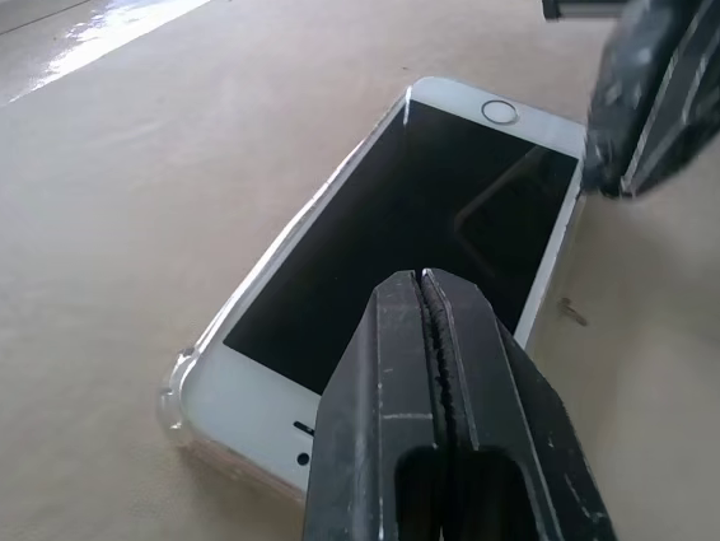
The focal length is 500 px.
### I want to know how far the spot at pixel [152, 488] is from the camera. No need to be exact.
89 mm.

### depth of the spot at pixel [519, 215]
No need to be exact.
129 mm.

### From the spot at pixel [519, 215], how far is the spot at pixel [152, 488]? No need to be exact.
101 mm.

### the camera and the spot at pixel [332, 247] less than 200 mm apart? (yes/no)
Yes.

